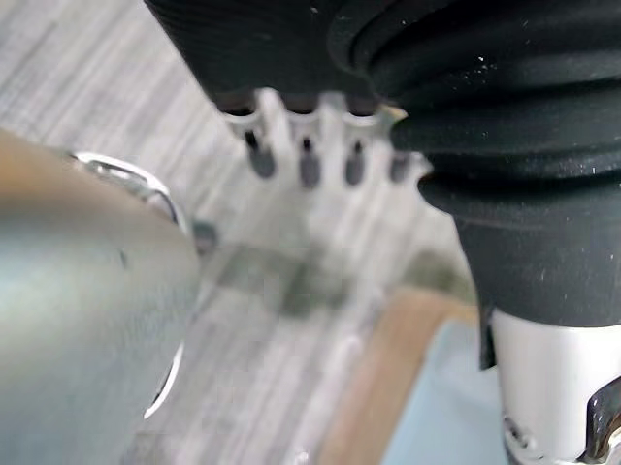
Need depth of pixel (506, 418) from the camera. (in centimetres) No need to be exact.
11 cm

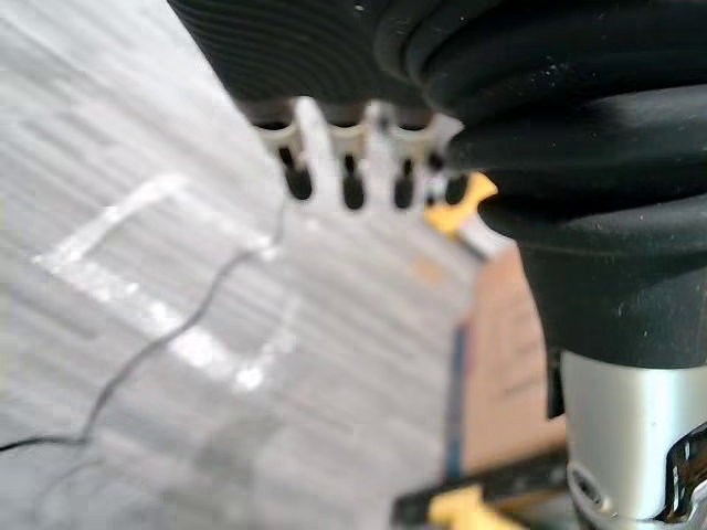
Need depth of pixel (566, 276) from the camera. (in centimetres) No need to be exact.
6 cm

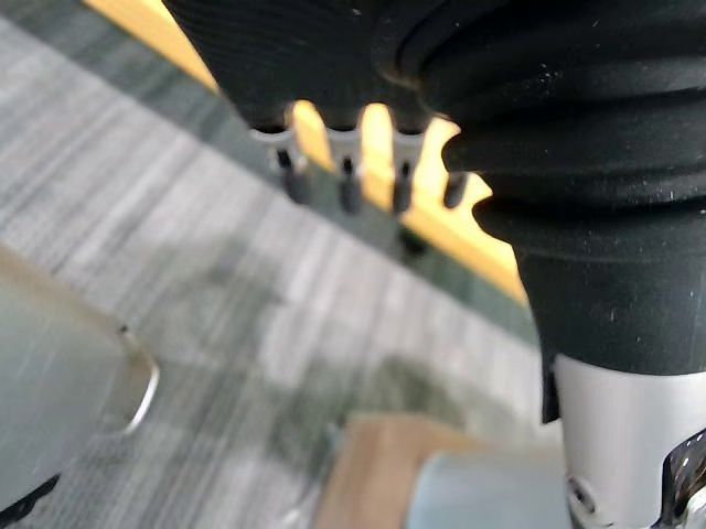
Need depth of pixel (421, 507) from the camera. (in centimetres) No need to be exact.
32 cm

